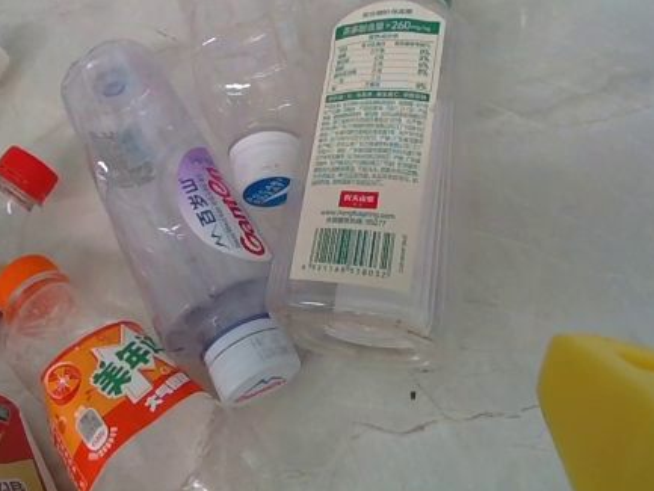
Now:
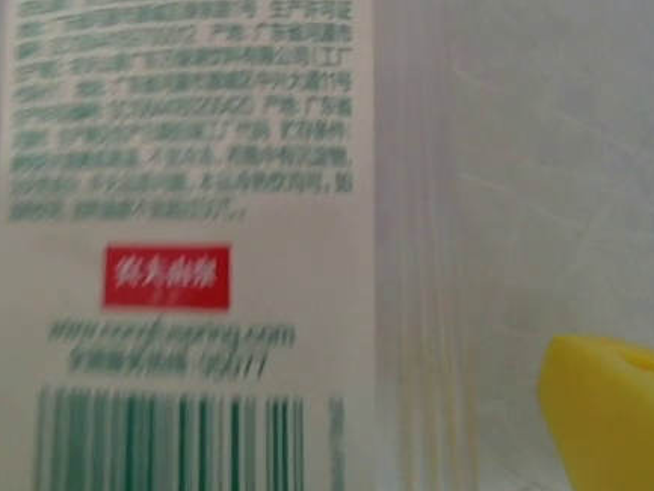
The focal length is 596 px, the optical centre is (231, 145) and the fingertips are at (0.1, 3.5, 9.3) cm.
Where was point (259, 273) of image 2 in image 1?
[386, 200]
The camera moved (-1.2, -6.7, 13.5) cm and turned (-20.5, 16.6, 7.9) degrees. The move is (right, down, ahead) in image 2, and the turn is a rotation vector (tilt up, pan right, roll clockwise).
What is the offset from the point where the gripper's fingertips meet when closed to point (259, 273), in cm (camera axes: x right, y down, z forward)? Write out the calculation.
Same point in image 1: (386, 200)
Lens distortion: small
With the camera's turn undone = (386, 200) rotated by (20.5, -16.6, -7.9) degrees = (202, -27)
Parallax in y = -27 - 273 = -300 px
Pixels from centre = -27 - 145 = -172 px
Depth = (focal length * move down - pixels from centre * move ahead) / parallax = (596 * (-6.7) - (-172) * 13.5) / (-300) = (-3993.2 - (-2322)) / (-300) = -1671.2 / (-300) = 5.6 cm
Right of the camera = (x - centre x) * depth / focal length = (259 - 231) * 5.6 / 596 = 0.3 cm
Down from the camera = (y - centre y) * depth / focal length = (273 - 145) * 5.6 / 596 = 1.2 cm
From the fingertips = (right, down, depth) - fingertips = (0.3, 1.2, 5.6) - (0.1, 3.5, 9.3) = (0.2, -2.3, -3.7) cm
Between the fingers? no
